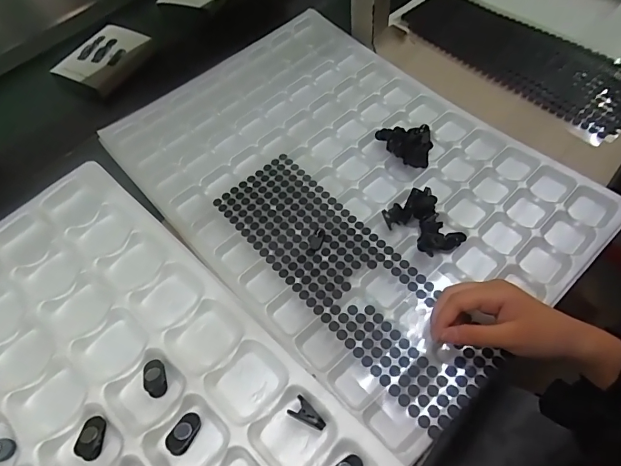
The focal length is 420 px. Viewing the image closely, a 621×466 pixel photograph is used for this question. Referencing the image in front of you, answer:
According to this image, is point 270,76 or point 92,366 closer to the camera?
point 92,366

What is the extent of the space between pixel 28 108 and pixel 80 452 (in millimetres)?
674

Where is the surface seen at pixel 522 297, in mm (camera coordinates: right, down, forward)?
(173, 52, 335)

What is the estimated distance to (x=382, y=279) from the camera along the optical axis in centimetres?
41.3

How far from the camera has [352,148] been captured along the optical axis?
503 millimetres

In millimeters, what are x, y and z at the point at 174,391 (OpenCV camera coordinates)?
(-86, 101, 273)

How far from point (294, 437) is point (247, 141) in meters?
0.380

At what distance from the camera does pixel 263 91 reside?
58.5 centimetres

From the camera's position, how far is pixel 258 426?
0.250 meters

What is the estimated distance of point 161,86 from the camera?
0.852 metres

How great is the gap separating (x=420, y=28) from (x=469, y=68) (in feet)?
0.407

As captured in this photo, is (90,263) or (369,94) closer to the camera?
(90,263)

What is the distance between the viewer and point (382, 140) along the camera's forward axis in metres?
0.507

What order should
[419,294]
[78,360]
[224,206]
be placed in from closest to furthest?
[78,360] < [419,294] < [224,206]

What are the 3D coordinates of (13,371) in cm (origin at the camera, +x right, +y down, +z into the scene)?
(-20.0, 9.3, 29.4)

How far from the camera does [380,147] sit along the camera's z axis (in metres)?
0.509

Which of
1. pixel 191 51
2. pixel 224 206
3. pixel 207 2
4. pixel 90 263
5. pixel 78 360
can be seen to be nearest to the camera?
pixel 78 360

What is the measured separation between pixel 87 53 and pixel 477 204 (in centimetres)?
63.6

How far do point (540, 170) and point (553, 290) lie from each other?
14.2 centimetres

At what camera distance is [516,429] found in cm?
49.3

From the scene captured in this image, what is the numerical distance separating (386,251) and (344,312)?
0.078 m

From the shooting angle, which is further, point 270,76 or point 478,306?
point 270,76

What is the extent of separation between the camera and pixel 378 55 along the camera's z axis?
0.573m
